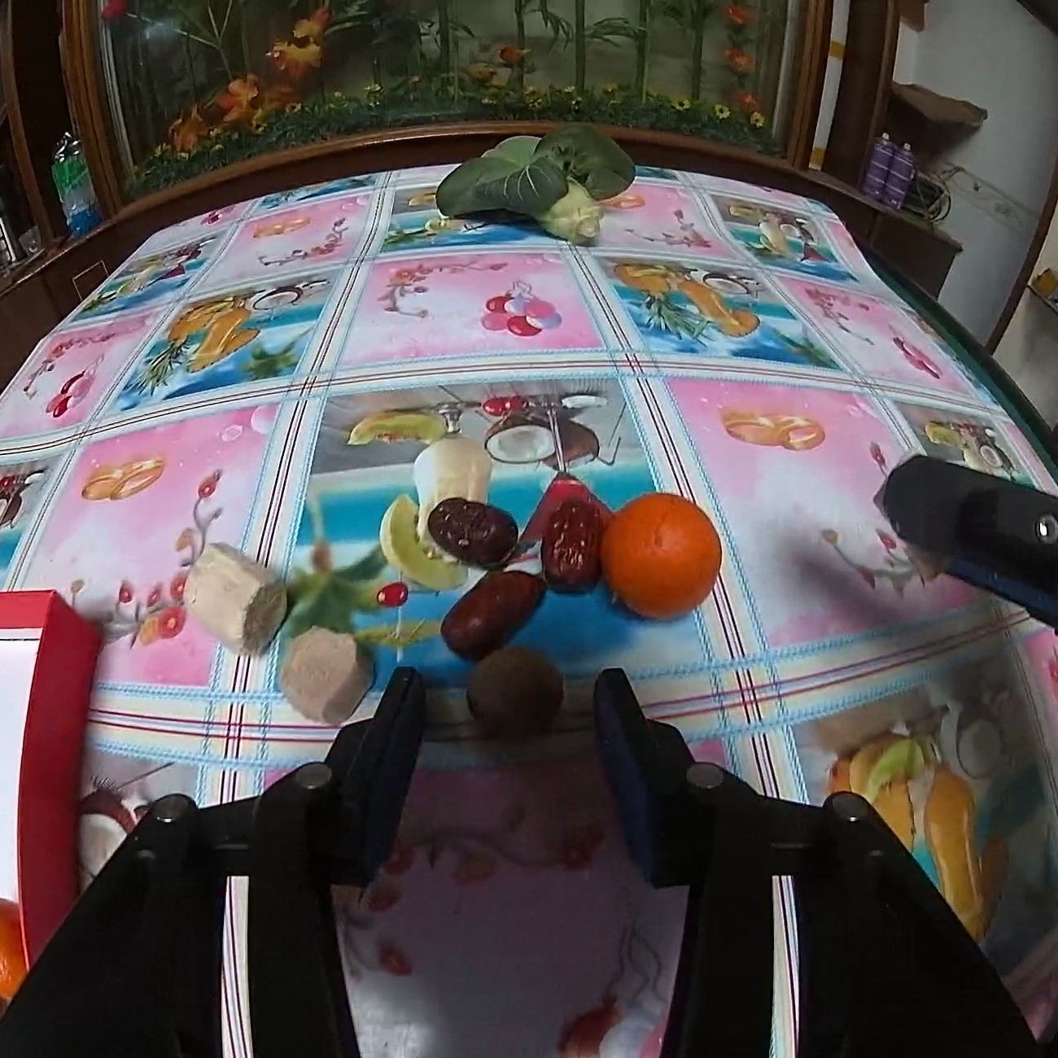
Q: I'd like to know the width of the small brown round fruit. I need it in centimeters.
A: 2.3
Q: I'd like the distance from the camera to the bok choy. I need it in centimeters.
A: 26.9
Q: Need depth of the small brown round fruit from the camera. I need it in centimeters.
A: 11.0
